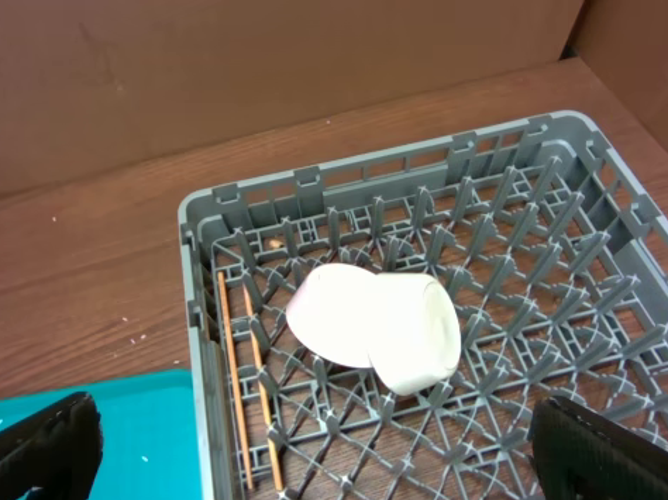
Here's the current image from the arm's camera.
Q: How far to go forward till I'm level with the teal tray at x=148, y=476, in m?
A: 0.251 m
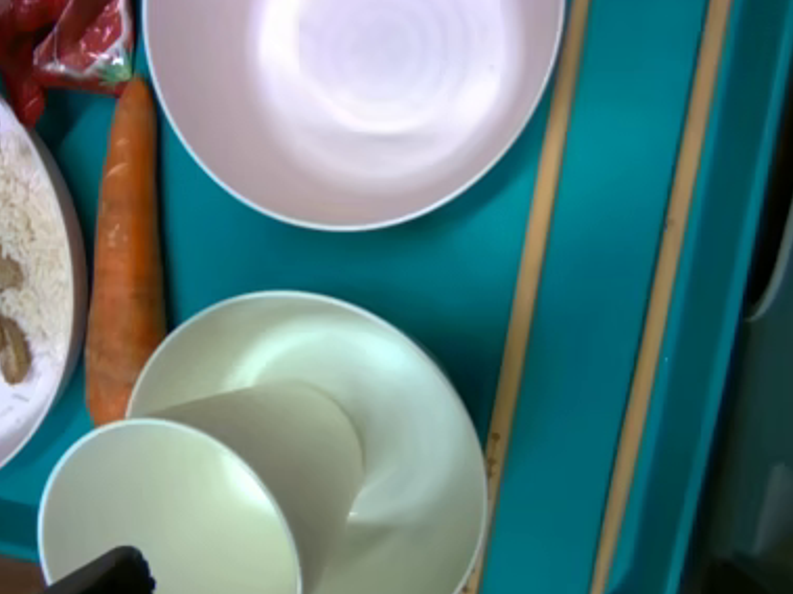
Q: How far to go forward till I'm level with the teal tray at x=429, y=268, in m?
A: 0.153 m
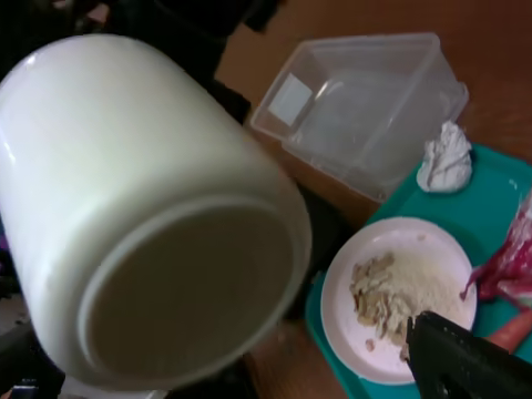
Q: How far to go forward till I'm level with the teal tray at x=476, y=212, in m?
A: 0.276 m
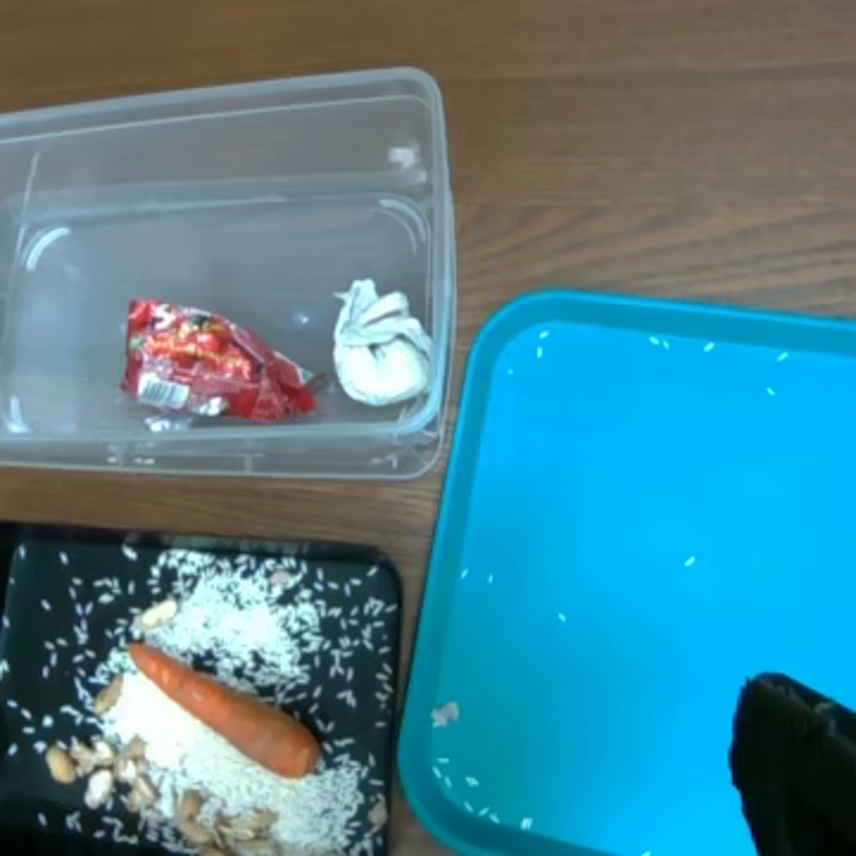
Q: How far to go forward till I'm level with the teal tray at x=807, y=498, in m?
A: 0.272 m
